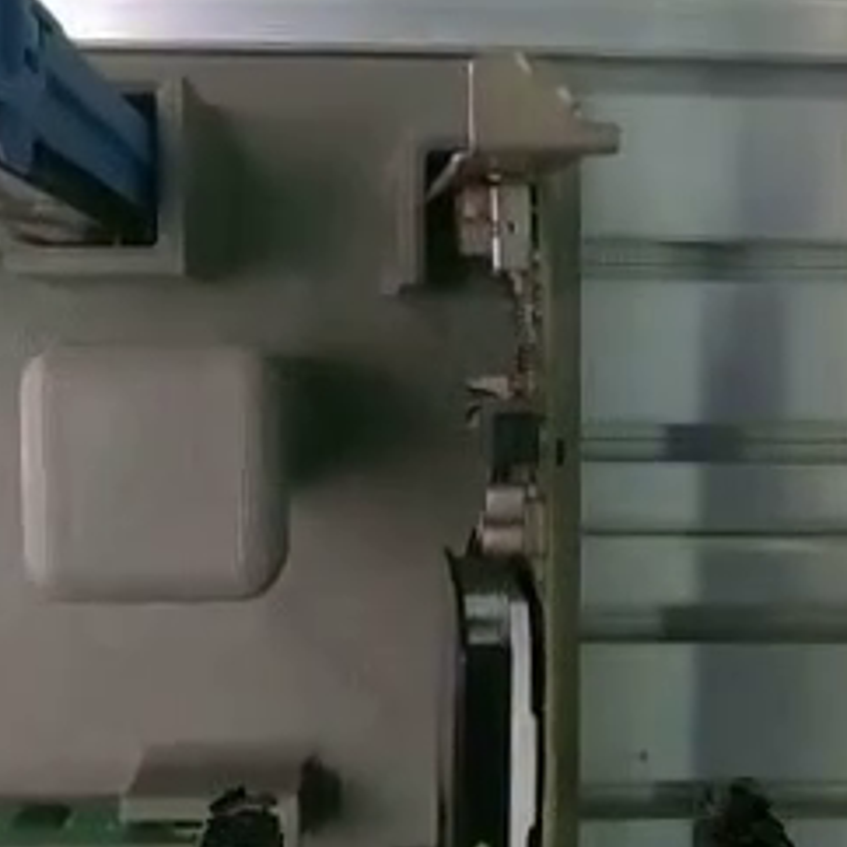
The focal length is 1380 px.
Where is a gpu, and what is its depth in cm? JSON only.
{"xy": [498, 768], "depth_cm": 22.2}
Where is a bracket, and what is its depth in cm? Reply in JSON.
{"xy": [526, 138], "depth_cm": 17.3}
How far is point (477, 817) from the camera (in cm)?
22.3
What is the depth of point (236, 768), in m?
0.294
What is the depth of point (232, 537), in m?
0.154
